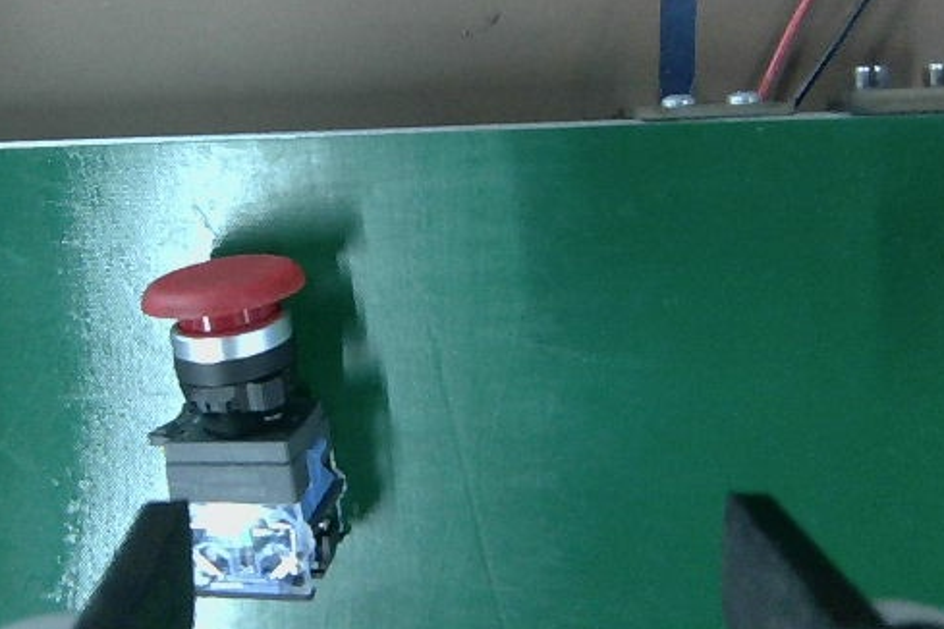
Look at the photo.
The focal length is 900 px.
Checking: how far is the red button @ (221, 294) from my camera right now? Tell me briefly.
The camera is separated from the red button @ (221, 294) by 21.1 centimetres.
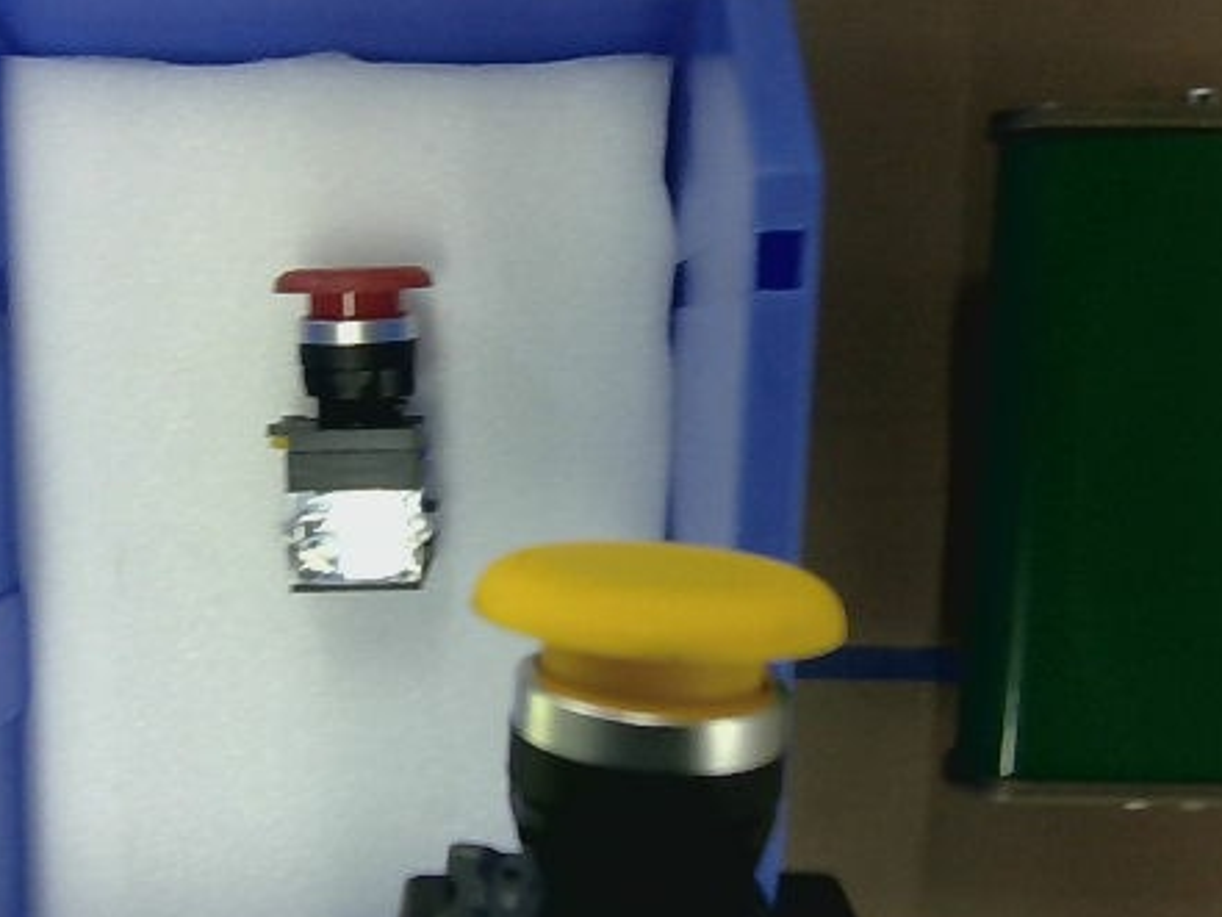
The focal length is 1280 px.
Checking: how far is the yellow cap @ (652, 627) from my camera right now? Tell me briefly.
The camera is separated from the yellow cap @ (652, 627) by 13.2 centimetres.
